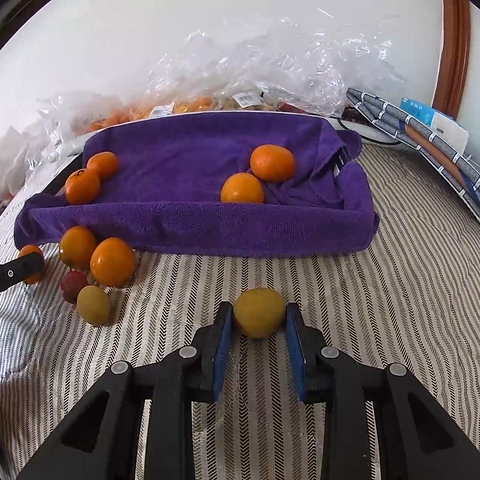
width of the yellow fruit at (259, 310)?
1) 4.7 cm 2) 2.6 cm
2
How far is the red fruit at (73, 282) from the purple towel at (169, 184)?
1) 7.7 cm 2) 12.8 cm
2
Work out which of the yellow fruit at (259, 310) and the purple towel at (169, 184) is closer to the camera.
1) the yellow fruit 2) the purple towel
1
